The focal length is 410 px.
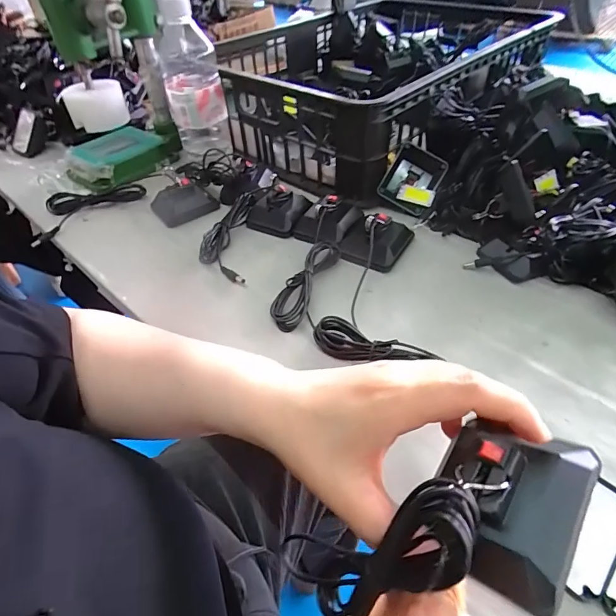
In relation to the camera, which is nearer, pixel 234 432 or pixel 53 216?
pixel 234 432

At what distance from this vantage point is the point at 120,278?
506 mm

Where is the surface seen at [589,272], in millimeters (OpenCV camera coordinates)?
(292, -37, 421)

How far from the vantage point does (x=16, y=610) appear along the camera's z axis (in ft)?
0.476

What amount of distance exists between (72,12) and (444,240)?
536mm

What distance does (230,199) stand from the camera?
1.884 ft

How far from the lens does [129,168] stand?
636mm

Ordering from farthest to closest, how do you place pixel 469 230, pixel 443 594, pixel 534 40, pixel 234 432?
pixel 534 40 > pixel 469 230 > pixel 234 432 > pixel 443 594

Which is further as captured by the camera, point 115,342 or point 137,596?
point 115,342

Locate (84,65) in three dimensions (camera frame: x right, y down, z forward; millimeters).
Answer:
(-312, -338, 566)

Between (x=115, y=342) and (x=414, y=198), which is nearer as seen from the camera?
(x=115, y=342)

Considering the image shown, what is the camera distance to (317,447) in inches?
7.93

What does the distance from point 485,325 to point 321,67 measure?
0.765 meters

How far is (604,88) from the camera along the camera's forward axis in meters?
1.074

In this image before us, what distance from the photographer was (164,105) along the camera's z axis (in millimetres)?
697

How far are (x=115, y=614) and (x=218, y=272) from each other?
36.0cm

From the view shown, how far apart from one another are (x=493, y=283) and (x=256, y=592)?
368 millimetres

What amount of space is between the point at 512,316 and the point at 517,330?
0.018 metres

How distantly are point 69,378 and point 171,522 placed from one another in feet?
0.359

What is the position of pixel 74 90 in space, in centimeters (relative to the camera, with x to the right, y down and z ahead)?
(-33.7, -31.3, 58.4)

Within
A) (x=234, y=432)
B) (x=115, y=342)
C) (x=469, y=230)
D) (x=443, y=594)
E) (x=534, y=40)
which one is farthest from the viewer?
(x=534, y=40)

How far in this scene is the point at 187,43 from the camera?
57.0cm

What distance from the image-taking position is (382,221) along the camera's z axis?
18.42 inches
